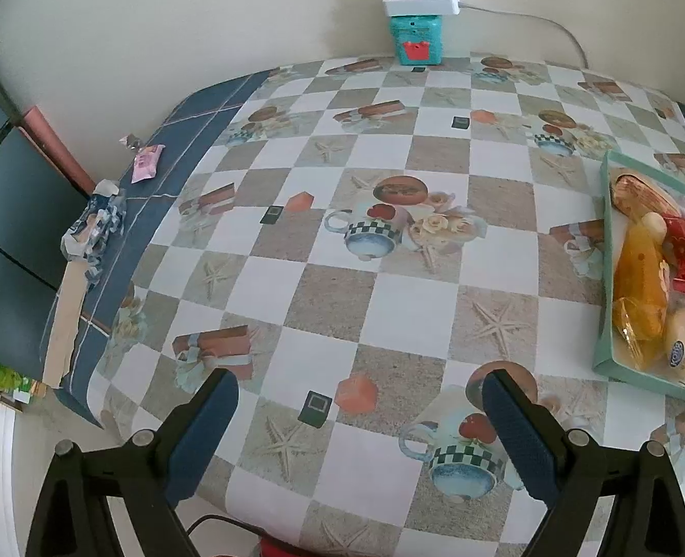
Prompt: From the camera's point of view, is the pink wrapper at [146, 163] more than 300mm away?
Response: yes

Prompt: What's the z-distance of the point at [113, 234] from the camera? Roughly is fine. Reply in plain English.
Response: 416mm.

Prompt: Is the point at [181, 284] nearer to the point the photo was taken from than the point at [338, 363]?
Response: no

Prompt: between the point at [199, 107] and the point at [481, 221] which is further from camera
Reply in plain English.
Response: The point at [199, 107] is farther.

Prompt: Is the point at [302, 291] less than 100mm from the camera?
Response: no

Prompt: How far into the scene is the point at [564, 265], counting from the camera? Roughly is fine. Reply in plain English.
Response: 213mm from the camera.

